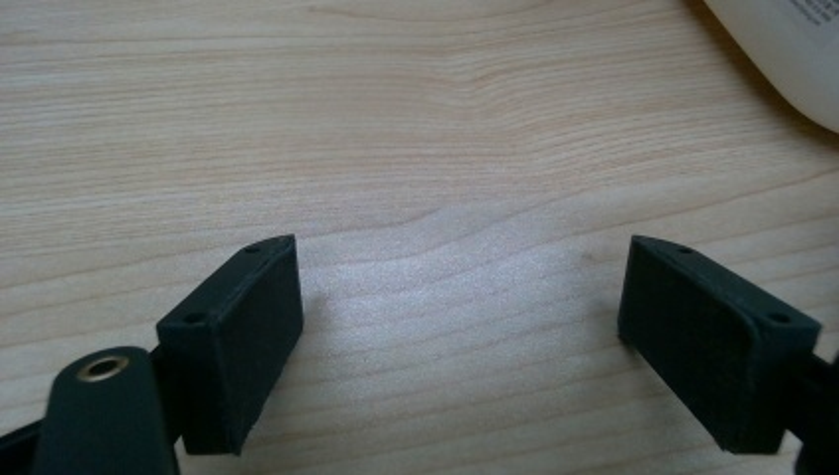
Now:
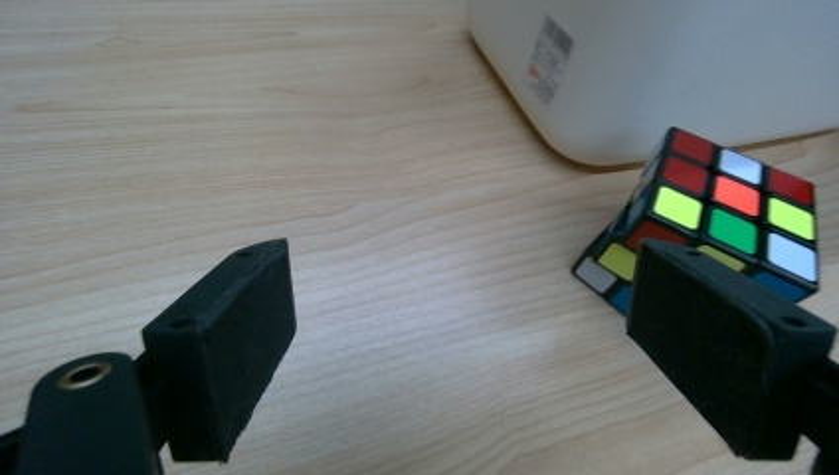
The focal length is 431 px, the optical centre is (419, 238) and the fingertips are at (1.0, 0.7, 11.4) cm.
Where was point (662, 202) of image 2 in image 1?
out of view
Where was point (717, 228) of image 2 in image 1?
out of view
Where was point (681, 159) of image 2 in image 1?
out of view
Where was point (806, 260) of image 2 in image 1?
out of view
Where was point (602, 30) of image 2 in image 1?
out of view
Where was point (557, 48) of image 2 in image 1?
out of view
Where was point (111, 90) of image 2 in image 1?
[99, 13]
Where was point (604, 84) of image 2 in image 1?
out of view
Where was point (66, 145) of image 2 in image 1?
[26, 96]
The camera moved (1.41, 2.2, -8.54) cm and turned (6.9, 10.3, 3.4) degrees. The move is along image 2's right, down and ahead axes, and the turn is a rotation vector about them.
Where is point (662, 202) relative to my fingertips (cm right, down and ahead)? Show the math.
Same point in image 1: out of view, so can't triangulate
Estimated depth ≈ 14.6 cm
Right of the camera = (x − centre x) × depth / focal length = (662 − 419) × 14.6 / 431 = 8.2 cm
Down from the camera = (y − centre y) × depth / focal length = (202 − 238) × 14.6 / 431 = -1.2 cm
Offset = (right, down, depth) − fingertips = (8.2, -1.2, 14.6) − (1.0, 0.7, 11.4) = (7.2, -1.9, 3.2) cm
Between the fingers? no
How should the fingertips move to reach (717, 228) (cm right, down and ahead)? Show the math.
Same point in image 1: out of view, so can't triangulate
Estimated depth ≈ 14.2 cm
Right of the camera = (x − centre x) × depth / focal length = (717 − 419) × 14.2 / 431 = 9.8 cm
Down from the camera = (y − centre y) × depth / focal length = (228 − 238) × 14.2 / 431 = -0.3 cm
Offset = (right, down, depth) − fingertips = (9.8, -0.3, 14.2) − (1.0, 0.7, 11.4) = (8.8, -1.0, 2.8) cm
Between the fingers? no
